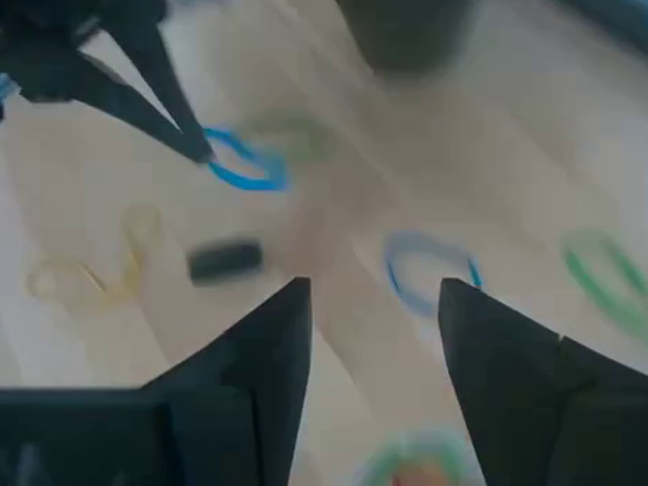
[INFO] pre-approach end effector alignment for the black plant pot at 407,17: 3.6 cm to the right and 8.2 cm up.
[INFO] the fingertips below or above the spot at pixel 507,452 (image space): Above.
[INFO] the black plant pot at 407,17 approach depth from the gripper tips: 21.4 cm.
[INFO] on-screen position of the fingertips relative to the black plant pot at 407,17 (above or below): Below.
